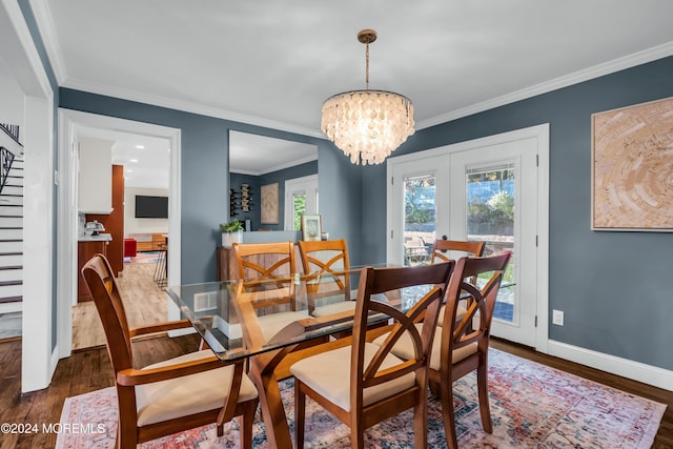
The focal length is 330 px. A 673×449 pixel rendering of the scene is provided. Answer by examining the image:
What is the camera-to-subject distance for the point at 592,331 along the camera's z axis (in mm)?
2650

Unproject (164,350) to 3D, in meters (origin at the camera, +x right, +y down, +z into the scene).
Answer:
(-1.56, 1.15, 3.03)

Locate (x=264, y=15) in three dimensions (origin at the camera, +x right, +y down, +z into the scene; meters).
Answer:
(-0.42, -1.23, 1.96)

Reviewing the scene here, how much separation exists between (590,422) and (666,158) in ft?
5.94

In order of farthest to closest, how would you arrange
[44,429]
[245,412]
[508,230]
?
[508,230] → [44,429] → [245,412]

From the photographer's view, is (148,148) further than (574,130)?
Yes

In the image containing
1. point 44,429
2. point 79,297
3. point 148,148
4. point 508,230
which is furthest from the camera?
point 148,148

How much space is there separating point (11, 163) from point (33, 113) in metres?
4.66

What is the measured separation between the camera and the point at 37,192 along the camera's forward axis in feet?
7.34

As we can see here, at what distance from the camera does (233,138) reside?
12.2 ft

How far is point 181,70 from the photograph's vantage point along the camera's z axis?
266cm

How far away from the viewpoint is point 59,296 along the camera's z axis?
2.75 metres

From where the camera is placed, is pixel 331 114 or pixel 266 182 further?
pixel 266 182

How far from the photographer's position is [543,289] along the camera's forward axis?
2.95m

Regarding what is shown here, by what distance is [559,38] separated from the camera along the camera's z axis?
2.19 m

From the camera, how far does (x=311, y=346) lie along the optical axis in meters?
2.16

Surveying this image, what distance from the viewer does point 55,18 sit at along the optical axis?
6.53 feet

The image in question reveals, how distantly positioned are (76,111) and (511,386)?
405cm

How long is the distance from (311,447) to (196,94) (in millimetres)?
2996

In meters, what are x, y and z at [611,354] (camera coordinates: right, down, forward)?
(2.11, 1.00, 2.56)

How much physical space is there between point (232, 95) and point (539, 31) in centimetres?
249

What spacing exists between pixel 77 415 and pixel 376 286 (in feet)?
6.76

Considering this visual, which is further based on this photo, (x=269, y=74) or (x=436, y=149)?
(x=436, y=149)
